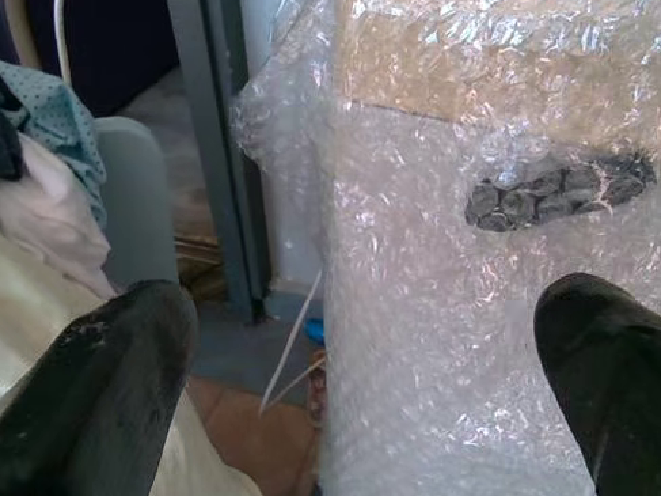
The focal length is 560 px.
> the depth at point (334, 89)?
19.9 centimetres
> Estimate the true distance between point (584, 368) and point (334, 89).
14.3 centimetres
> From this vantage point, how far off is point (481, 281)?
20.0 centimetres
> Which has the larger depth value, point (230, 199) or point (584, 368)?
point (230, 199)
> Straight-line distance, point (230, 199) to point (15, 367)?
69.7 centimetres
> distance from camera to point (464, 19)?
16.9 centimetres
> What's the length of the vector from point (471, 387) to point (481, 281)?
5.1 centimetres
> Estimate the camera's range to point (15, 367).
22.5 centimetres
